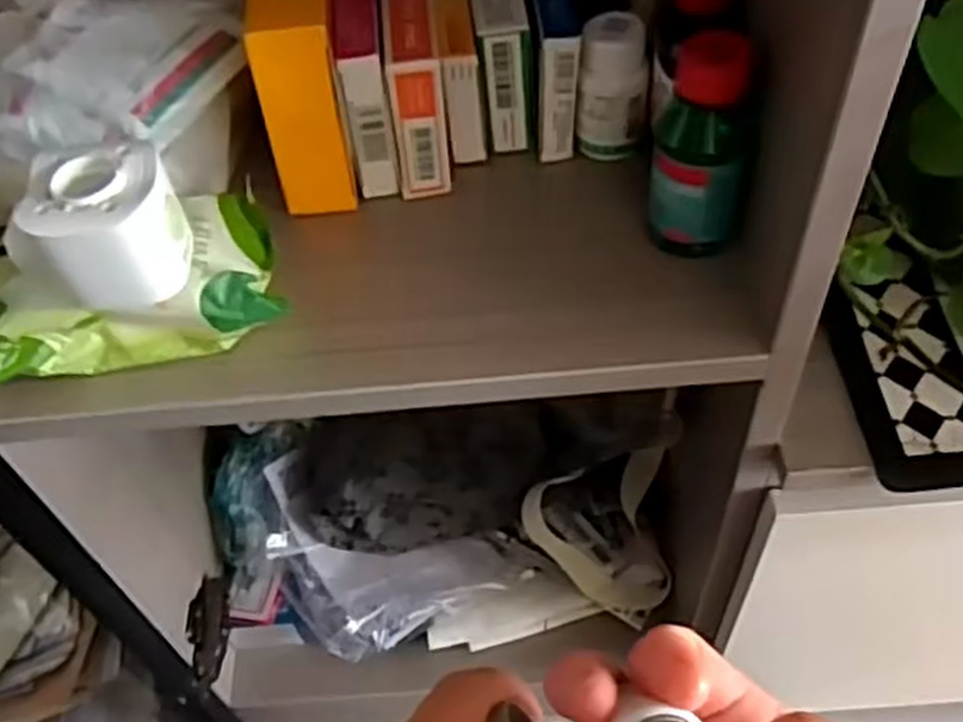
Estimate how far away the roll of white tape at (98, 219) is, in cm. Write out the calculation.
Edges: (3, 236), (192, 235)
Actual size ≈ 8.0 cm
Size in the image = √((192 − 3)² + (236 − 235)²) = 189 px
Focal length ≈ 910 px
Depth = focal length × actual size / size in the image = 910 × 8.0 / 189 = 38.5 cm
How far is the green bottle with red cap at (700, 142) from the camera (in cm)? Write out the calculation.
Edges: (713, 29), (689, 256)
Actual size ≈ 10.6 cm
Size in the image = √((713 − 689)² + (256 − 29)²) = 228 px
Depth = focal length × actual size / size in the image = 910 × 10.6 / 228 = 42.3 cm
